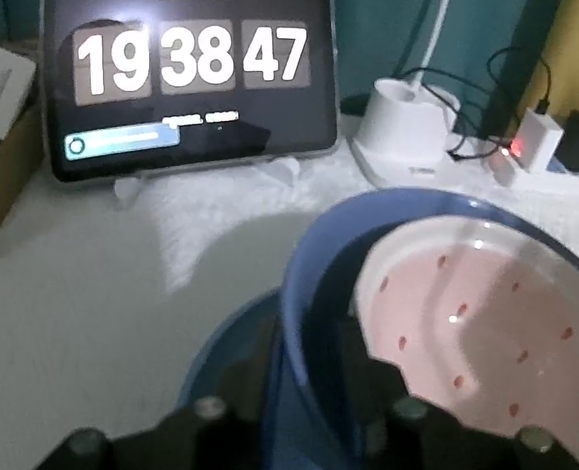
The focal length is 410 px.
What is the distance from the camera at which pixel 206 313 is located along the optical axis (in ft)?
0.756

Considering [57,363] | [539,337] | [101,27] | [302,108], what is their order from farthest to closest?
1. [302,108]
2. [101,27]
3. [57,363]
4. [539,337]

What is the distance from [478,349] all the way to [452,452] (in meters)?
0.119

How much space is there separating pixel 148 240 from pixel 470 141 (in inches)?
14.38

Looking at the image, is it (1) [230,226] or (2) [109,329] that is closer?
(2) [109,329]

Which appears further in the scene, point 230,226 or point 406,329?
point 230,226

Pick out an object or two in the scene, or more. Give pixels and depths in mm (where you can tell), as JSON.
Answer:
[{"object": "blue bowl", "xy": [309, 306], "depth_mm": 131}, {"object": "tablet clock", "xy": [188, 65], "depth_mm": 287}, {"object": "blue plate", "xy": [228, 353]}]

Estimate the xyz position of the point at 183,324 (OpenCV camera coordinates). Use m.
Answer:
(-0.060, 0.050, 0.222)

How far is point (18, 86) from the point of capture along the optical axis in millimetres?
193

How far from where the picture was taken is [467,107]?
412 millimetres

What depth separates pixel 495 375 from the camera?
0.513ft

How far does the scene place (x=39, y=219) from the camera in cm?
26.1

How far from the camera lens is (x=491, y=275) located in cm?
17.3

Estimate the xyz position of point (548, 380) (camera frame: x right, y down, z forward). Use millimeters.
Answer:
(109, 62, 141)

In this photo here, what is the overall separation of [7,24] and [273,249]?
376 millimetres

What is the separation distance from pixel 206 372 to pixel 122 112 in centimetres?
20.1

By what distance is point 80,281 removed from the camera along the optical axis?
0.231m

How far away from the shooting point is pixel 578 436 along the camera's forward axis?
103 mm
